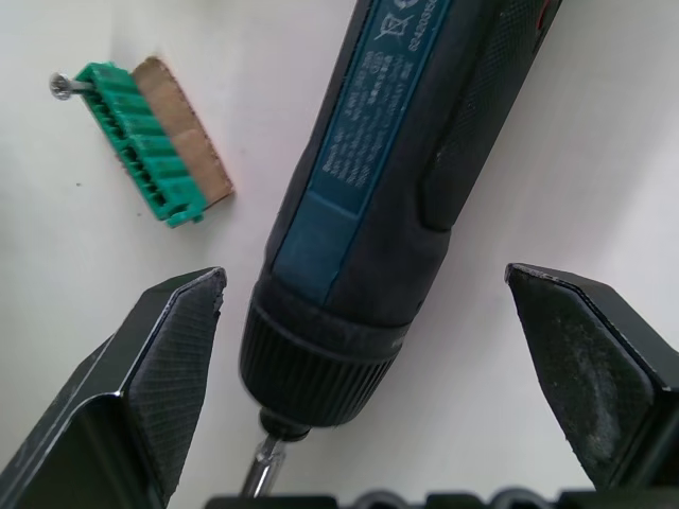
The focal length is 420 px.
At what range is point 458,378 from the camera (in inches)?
4.04

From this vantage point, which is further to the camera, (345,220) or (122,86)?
(122,86)

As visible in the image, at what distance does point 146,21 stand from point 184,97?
23mm

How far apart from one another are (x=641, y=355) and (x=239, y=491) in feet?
0.351

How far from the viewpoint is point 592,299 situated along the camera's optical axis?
0.241ft

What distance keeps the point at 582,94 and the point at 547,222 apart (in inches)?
1.06

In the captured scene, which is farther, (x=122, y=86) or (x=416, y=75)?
(x=122, y=86)

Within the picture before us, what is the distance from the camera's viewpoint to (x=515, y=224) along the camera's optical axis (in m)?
0.093

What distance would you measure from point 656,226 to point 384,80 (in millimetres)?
63

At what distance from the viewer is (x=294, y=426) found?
0.335ft

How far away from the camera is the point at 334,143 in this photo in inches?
3.22

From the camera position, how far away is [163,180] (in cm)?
10.9

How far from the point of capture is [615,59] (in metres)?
0.082

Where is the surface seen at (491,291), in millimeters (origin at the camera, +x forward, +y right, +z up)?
(97, 35, -9)

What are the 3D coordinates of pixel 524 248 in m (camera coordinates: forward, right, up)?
(0.093, 0.041, 0.001)

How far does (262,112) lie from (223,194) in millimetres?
25

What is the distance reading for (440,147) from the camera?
0.251 feet

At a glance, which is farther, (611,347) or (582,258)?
(582,258)

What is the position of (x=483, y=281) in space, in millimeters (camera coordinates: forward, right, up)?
(97, 33, -7)

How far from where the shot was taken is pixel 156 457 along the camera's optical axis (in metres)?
0.065
